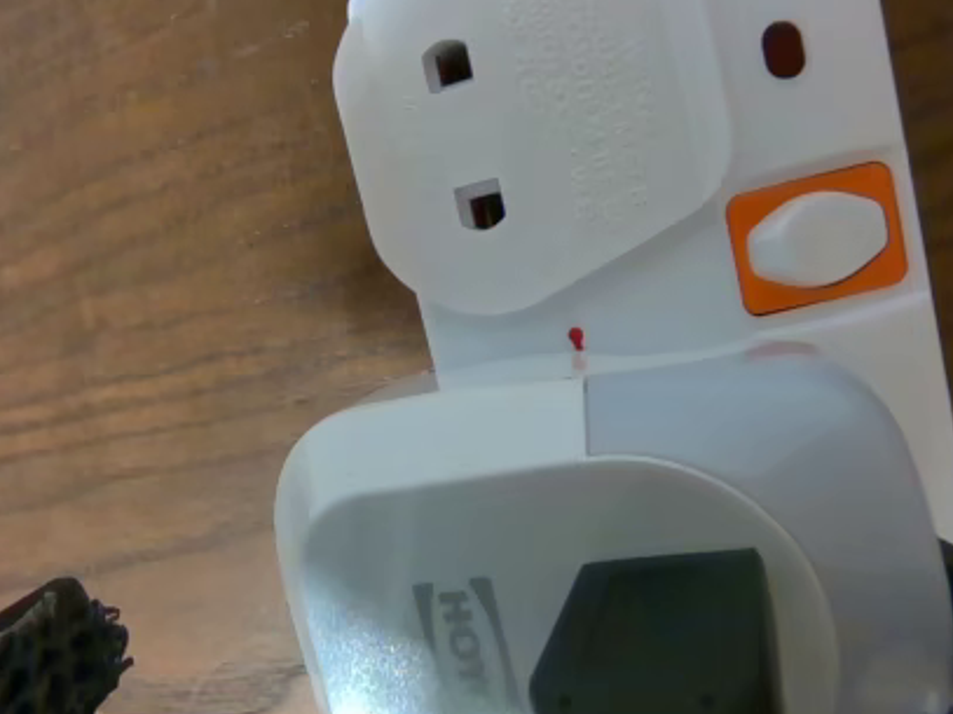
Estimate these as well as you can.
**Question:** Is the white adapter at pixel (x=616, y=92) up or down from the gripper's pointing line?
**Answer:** up

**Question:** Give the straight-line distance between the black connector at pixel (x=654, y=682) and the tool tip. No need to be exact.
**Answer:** roughly 5 centimetres

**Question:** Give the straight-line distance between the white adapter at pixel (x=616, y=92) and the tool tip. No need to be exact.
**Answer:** roughly 7 centimetres

